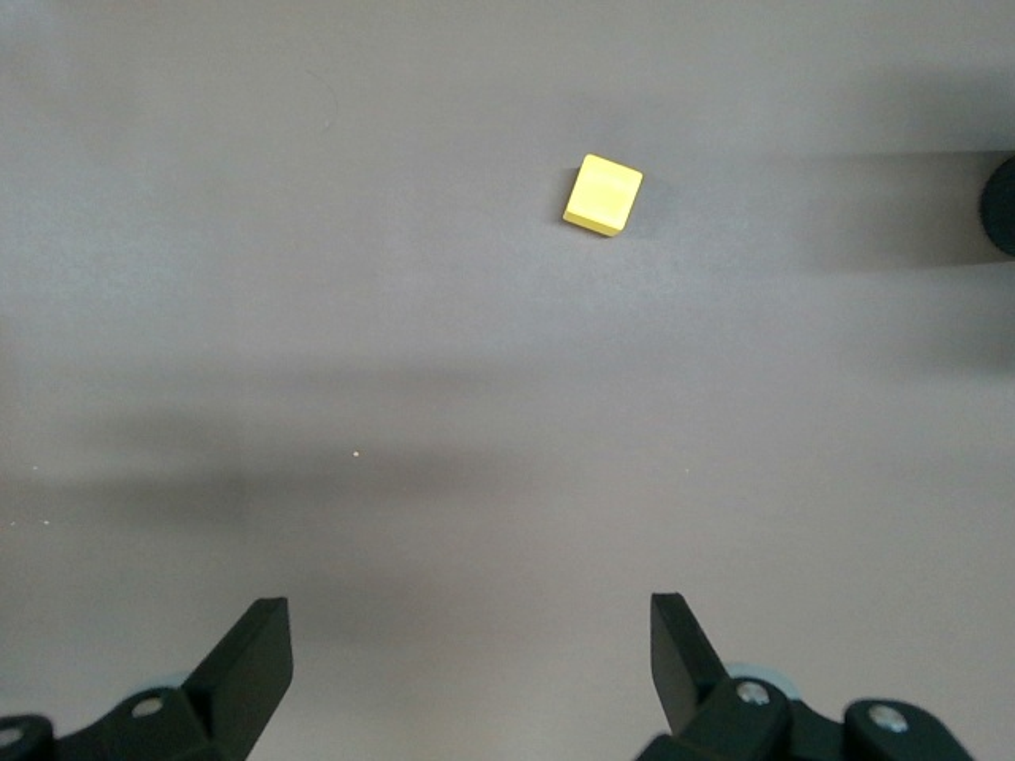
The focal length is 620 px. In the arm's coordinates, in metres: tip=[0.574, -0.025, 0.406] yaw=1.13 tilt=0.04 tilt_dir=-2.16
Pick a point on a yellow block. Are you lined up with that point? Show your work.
Yellow block: at (601, 194)
Going straight down, the gripper lands at: (513, 397)
Offset right in the image: about 0.076 m
Offset up in the image: about 0.175 m
Image right, in the arm's axes = (cos(yaw), sin(yaw)) = (cos(1.13), sin(1.13)) = (0.427, 0.904)
Image up, in the arm's axes = (-sin(yaw), cos(yaw)) = (-0.904, 0.427)
Move = offset right * image right + offset up * image up = 0.076 * (0.427, 0.904) + 0.175 * (-0.904, 0.427) = (-0.126, 0.143) m
New position = tip + move = (0.574, -0.025) + (-0.126, 0.143) = (0.448, 0.118) m
Distance to move = sqrt((-0.126)^2 + 0.143^2) = 0.191 m
Lined up (within 0.02 m)? 0.191 >= 0.02, so no
